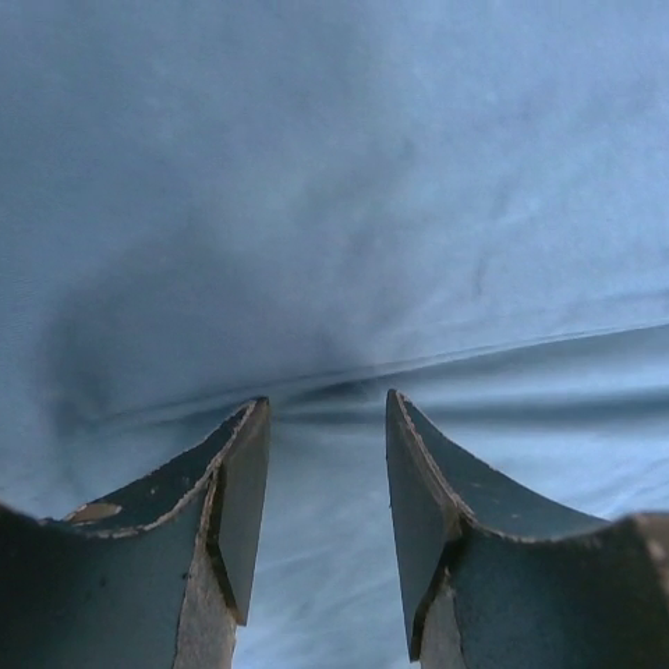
**From fingertips to the cloth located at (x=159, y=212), what's the distance?
a: 13 centimetres
b: 3 centimetres
c: 6 centimetres
d: 1 centimetre**
c

